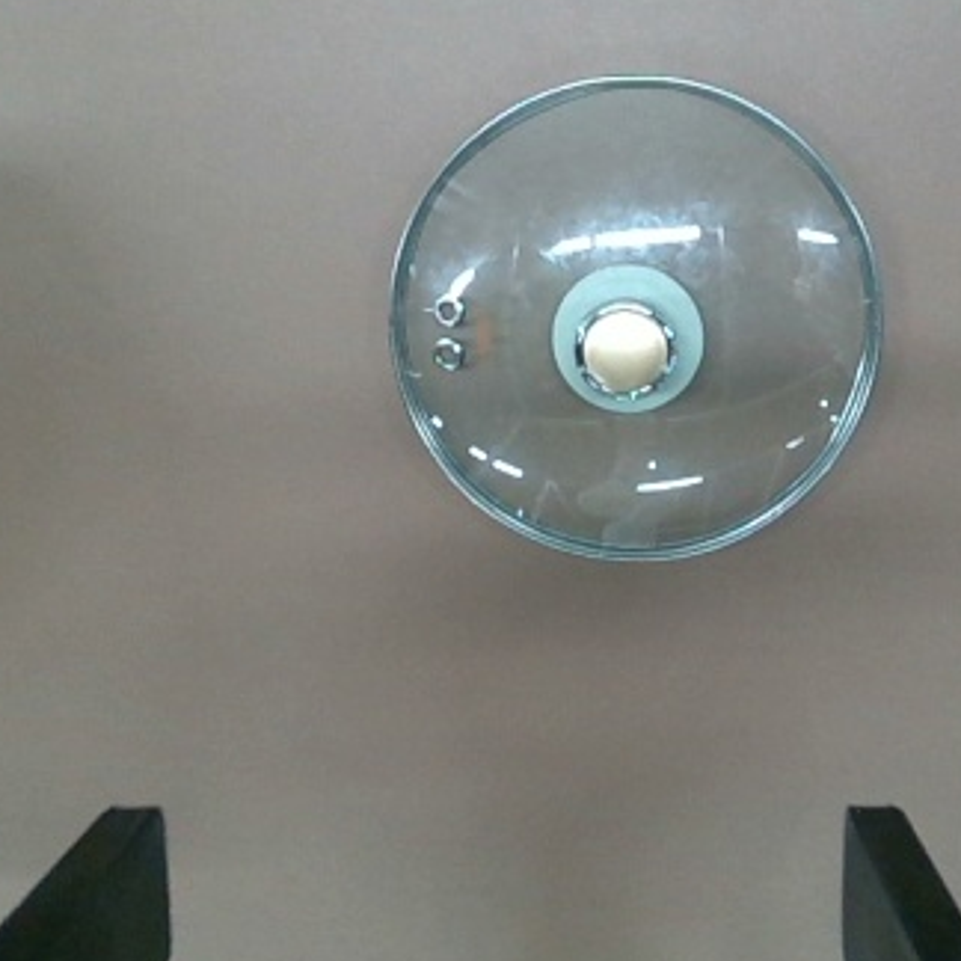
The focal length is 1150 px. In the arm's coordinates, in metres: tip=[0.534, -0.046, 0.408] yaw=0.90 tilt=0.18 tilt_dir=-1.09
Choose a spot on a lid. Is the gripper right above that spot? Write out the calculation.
Lid: at (636, 312)
Going straight down, the gripper lands at: (618, 328)
Offset right in the picture ≈ 0.008 m
Offset up in the picture ≈ 0.006 m
Picture right, in the arm's axes = (cos(yaw), sin(yaw)) = (cos(0.90), sin(0.90)) = (0.622, 0.783)
Picture up, in the arm's axes = (-sin(yaw), cos(yaw)) = (-0.783, 0.622)
Move = offset right × picture right + offset up × picture up = 0.008 × (0.622, 0.783) + 0.006 × (-0.783, 0.622) = (0.000, 0.010) m
Goal = tip + move = (0.534, -0.046) + (0.000, 0.010) = (0.534, -0.036) m
Length of the move = √(0.000² + 0.010²) = 0.010 m
Lined up (within 0.02 m)? 0.010 < 0.02, so yes
